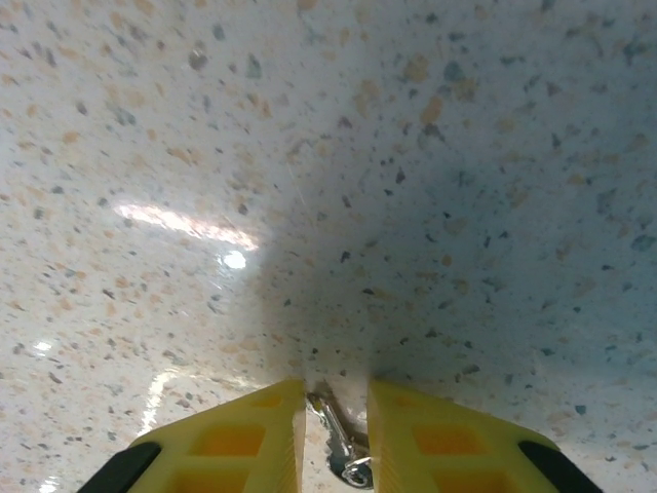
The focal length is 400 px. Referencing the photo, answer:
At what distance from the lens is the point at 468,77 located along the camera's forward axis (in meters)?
0.06

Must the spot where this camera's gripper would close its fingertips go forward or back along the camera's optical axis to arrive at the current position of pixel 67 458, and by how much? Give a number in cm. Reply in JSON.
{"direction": "forward", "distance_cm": 2.6}

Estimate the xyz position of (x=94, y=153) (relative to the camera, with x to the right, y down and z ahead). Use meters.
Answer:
(-0.046, -0.019, 0.078)

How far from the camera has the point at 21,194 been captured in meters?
0.08

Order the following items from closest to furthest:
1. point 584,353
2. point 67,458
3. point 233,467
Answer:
point 233,467 → point 584,353 → point 67,458

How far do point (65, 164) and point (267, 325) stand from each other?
0.172ft

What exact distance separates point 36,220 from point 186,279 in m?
0.04

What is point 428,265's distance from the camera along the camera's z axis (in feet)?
0.26

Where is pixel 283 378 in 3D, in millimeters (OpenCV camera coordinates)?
(-11, 30, 95)

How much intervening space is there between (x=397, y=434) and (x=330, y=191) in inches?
1.72

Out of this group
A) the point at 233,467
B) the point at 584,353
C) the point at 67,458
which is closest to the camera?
the point at 233,467

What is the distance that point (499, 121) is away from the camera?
0.216 feet

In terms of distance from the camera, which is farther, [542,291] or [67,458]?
[67,458]

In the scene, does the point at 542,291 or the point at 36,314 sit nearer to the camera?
the point at 542,291

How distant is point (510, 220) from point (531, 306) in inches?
0.75

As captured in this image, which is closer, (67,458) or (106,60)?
(106,60)

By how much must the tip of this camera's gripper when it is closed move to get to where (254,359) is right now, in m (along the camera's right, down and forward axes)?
(-0.019, -0.009, 0.001)

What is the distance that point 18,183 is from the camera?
0.08m

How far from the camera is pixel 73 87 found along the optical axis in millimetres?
73

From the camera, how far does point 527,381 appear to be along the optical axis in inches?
3.38

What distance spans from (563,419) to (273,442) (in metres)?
0.07

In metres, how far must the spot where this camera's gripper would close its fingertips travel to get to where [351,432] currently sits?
0.01

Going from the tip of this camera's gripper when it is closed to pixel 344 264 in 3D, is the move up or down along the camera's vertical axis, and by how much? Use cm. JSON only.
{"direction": "up", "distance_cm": 3.2}

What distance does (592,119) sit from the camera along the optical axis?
0.209ft

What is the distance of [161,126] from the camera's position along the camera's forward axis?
0.07 m

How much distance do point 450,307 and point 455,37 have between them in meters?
0.05

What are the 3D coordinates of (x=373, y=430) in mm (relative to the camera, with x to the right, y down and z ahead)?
(9, 38, 84)
